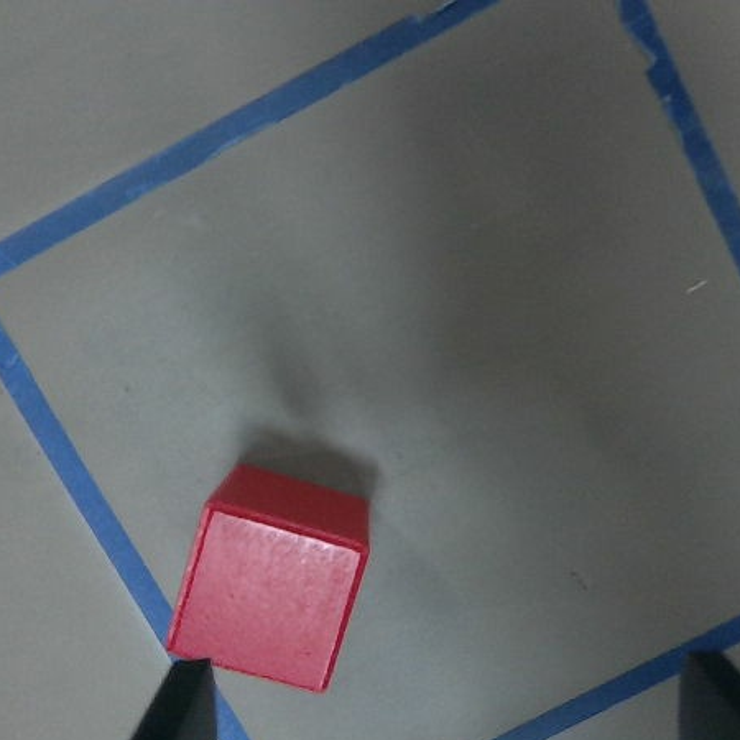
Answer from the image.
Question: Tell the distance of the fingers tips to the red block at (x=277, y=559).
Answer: 7.4cm

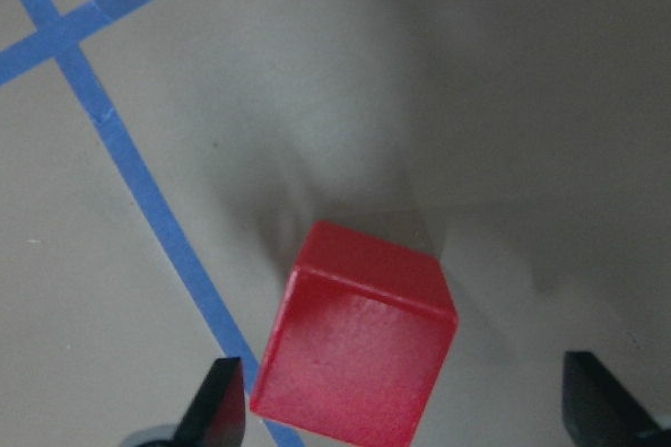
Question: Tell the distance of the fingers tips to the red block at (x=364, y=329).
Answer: 2.3cm

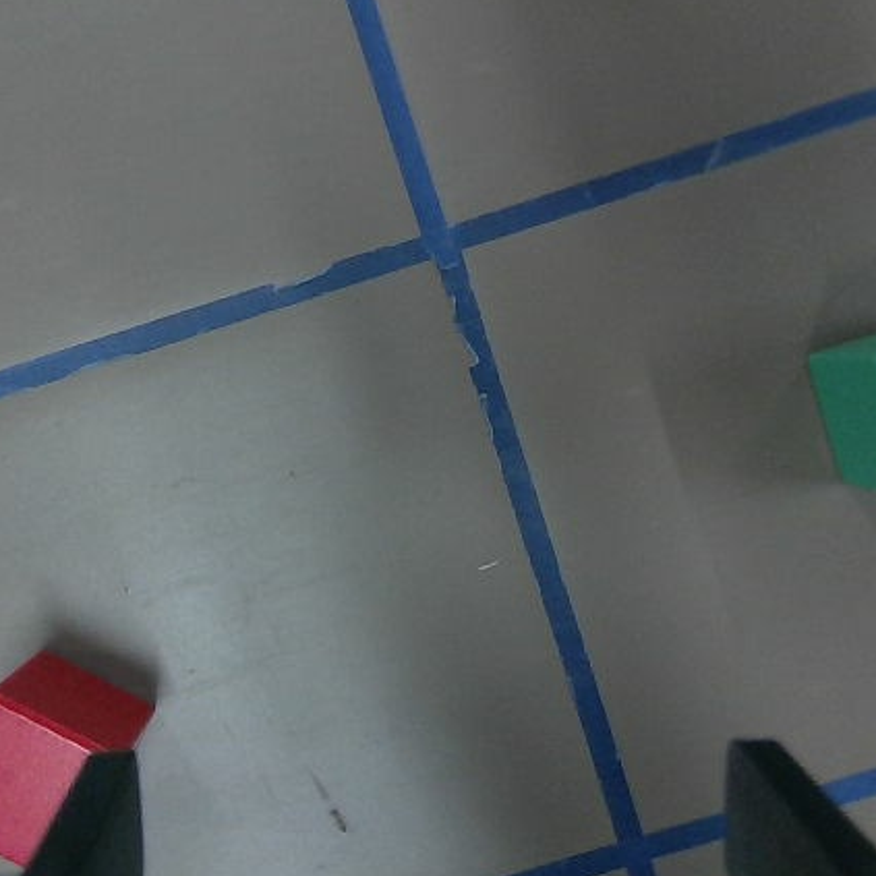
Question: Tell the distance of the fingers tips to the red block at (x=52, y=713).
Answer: 20.1cm

